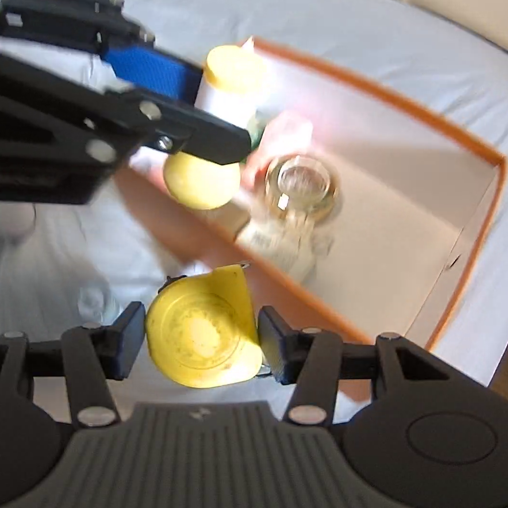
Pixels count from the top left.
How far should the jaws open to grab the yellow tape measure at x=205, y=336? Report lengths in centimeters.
roughly 4.0 cm
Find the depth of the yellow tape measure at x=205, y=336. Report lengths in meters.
roughly 0.123 m
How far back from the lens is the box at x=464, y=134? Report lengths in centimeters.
roughly 24.8 cm
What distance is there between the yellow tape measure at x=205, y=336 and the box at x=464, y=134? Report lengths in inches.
roughly 11.5 in
